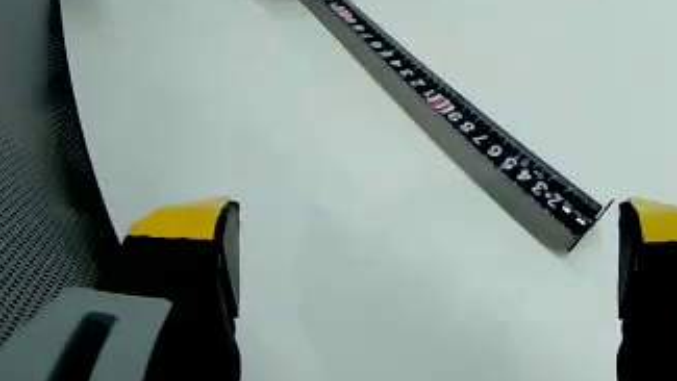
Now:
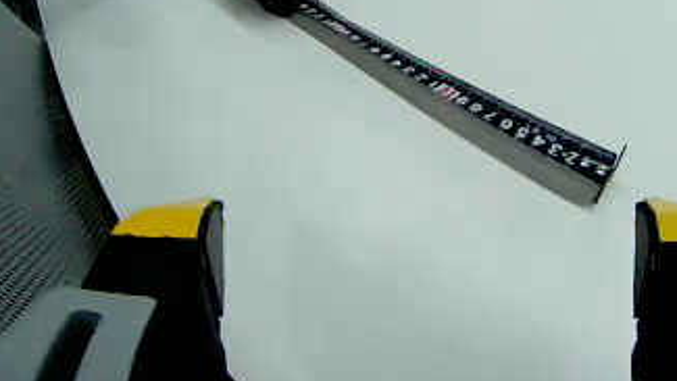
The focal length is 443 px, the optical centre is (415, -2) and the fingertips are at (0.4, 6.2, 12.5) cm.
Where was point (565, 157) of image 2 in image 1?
[548, 198]
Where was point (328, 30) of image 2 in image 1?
[333, 14]
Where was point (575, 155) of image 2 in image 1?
[559, 198]
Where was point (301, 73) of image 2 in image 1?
[300, 56]
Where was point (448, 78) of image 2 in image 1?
[445, 88]
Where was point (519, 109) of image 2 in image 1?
[511, 136]
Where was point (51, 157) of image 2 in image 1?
[43, 98]
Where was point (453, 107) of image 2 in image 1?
[444, 122]
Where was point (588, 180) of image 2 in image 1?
[566, 228]
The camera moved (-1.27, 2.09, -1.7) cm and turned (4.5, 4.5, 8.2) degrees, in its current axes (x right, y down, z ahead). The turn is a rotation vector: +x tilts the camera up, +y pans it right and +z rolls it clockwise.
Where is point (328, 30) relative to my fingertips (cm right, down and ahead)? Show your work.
In image 1: (333, 14)
Lens distortion: small
Corrected for the turn = (333, 14) rotated by (-4.5, -4.5, -8.2) degrees = (302, 64)
Disparity in y = 64 - 30 = 34 px
Pixels from centre = 64 - (-2) = 66 px
Depth = (focal length · move down - pixels from centre · move ahead) / disparity = (443 · 2.09 - 66 · (-1.7)) / 34 = (925.87 - (-112.2)) / 34 = 1038.07 / 34 = 30.5 cm
Right of the camera = (x - centre x) · depth / focal length = (328 - 415) · 30.5 / 443 = -6.0 cm
Down from the camera = (y - centre y) · depth / focal length = (30 - (-2)) · 30.5 / 443 = 2.2 cm
Offset = (right, down, depth) - fingertips = (-6.0, 2.2, 30.5) - (0.4, 6.2, 12.5) = (-6.4, -4.0, 18.0) cm
If I closed now, would that point be between the fingertips? no
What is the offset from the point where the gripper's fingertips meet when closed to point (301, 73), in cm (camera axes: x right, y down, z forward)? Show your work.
In image 1: (300, 56)
Lens distortion: small
Corrected for the turn = (300, 56) rotated by (-4.5, -4.5, -8.2) degrees = (273, 113)
Disparity in y = 113 - 73 = 40 px
Pixels from centre = 113 - (-2) = 115 px
Depth = (focal length · move down - pixels from centre · move ahead) / disparity = (443 · 2.09 - 115 · (-1.7)) / 40 = (925.87 - (-195.5)) / 40 = 1121.37 / 40 = 28.0 cm
Right of the camera ≈ -7.5 cm
Down from the camera ≈ 4.9 cm
Offset = (right, down, depth) - fingertips = (-7.5, 4.9, 28.0) - (0.4, 6.2, 12.5) = (-7.9, -1.3, 15.5) cm
If I closed now, would that point be between the fingertips? no
